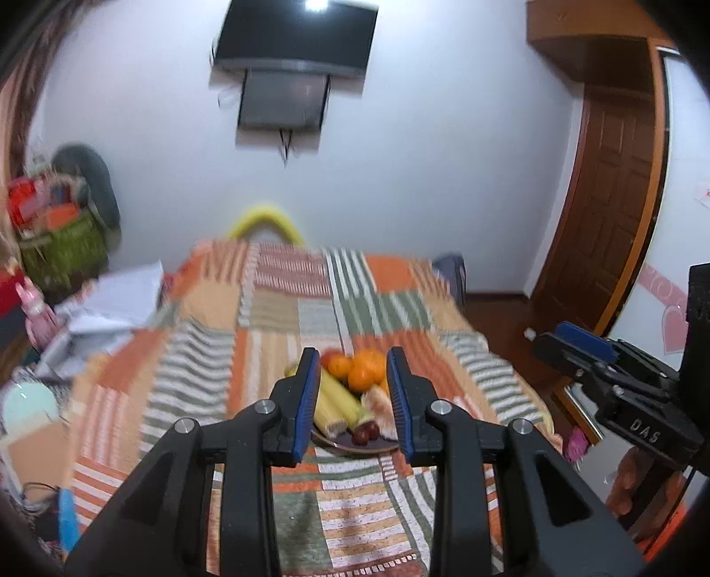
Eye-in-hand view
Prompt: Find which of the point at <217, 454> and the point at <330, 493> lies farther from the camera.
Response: the point at <330, 493>

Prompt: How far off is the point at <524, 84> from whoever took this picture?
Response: about 46.2 in

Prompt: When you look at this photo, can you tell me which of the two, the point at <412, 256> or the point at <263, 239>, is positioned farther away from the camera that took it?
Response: the point at <412, 256>

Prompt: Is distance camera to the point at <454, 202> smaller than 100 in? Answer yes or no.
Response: yes

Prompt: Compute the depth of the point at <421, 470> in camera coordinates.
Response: about 11.3 in

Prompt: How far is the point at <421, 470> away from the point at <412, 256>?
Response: about 57.1 in

